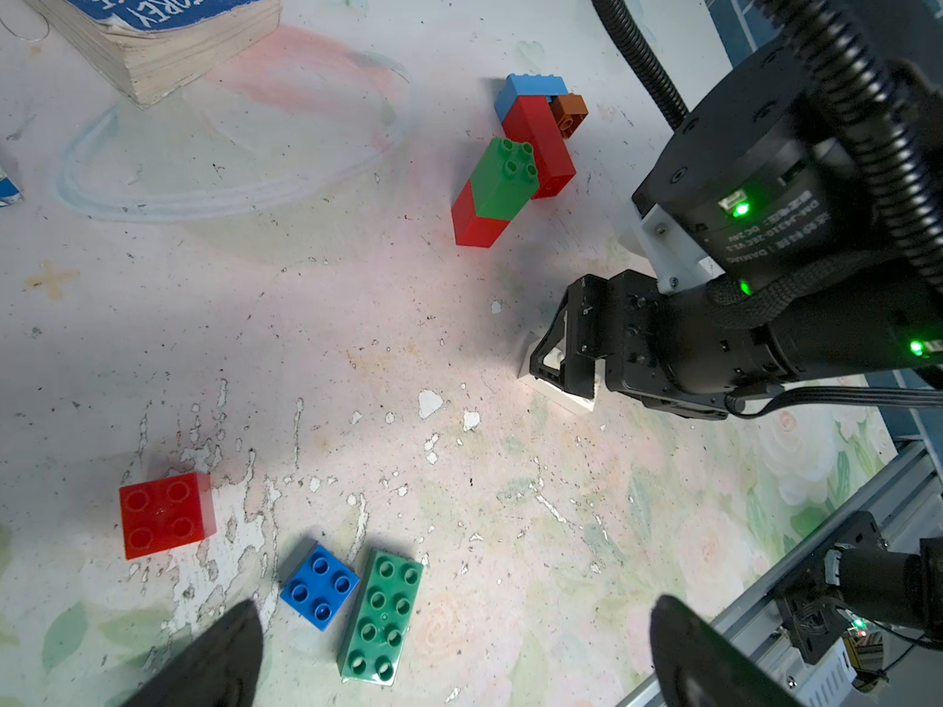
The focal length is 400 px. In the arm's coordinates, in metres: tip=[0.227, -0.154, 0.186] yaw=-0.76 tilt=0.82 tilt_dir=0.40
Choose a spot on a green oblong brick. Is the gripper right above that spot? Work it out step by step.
Green oblong brick: pixel (382, 615)
Going straight down, the gripper lands at: (345, 536)
Error right in the picture: about 0.022 m
Error up in the picture: about -0.040 m
Picture right, in the arm's axes = (cos(yaw), sin(yaw)) = (cos(-0.76), sin(-0.76)) = (0.725, -0.689)
Picture up, in the arm's axes = (-sin(yaw), cos(yaw)) = (0.689, 0.725)
Move = error right * picture right + error up * picture up = 0.022 * (0.725, -0.689) + (-0.040) * (0.689, 0.725) = (-0.012, -0.044) m
Target = tip + move = (0.227, -0.154) + (-0.012, -0.044) = (0.215, -0.198) m
Distance to move = sqrt((-0.012)^2 + (-0.044)^2) = 0.046 m
Lined up (within 0.02 m)? 0.046 >= 0.02, so no
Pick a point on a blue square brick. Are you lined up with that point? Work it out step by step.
Blue square brick: pixel (319, 588)
Going straight down, the gripper lands at: (345, 536)
Error right in the picture: about -0.015 m
Error up in the picture: about -0.023 m
Picture right, in the arm's axes = (cos(yaw), sin(yaw)) = (cos(-0.76), sin(-0.76)) = (0.725, -0.689)
Picture up, in the arm's axes = (-sin(yaw), cos(yaw)) = (0.689, 0.725)
Move = error right * picture right + error up * picture up = -0.015 * (0.725, -0.689) + (-0.023) * (0.689, 0.725) = (-0.027, -0.006) m
Target = tip + move = (0.227, -0.154) + (-0.027, -0.006) = (0.200, -0.160) m
Distance to move = sqrt((-0.027)^2 + (-0.006)^2) = 0.028 m
Lined up (within 0.02 m)? 0.028 >= 0.02, so no
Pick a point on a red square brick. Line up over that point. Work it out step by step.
Red square brick: pixel (167, 514)
Going straight down, the gripper lands at: (345, 536)
Error right in the picture: about -0.089 m
Error up in the picture: about 0.016 m
Picture right, in the arm's axes = (cos(yaw), sin(yaw)) = (cos(-0.76), sin(-0.76)) = (0.725, -0.689)
Picture up, in the arm's axes = (-sin(yaw), cos(yaw)) = (0.689, 0.725)
Move = error right * picture right + error up * picture up = -0.089 * (0.725, -0.689) + 0.016 * (0.689, 0.725) = (-0.054, 0.073) m
Target = tip + move = (0.227, -0.154) + (-0.054, 0.073) = (0.173, -0.081) m
Distance to move = sqrt((-0.054)^2 + 0.073^2) = 0.091 m
Lined up before the move (within 0.02 m)? 0.091 >= 0.02, so no
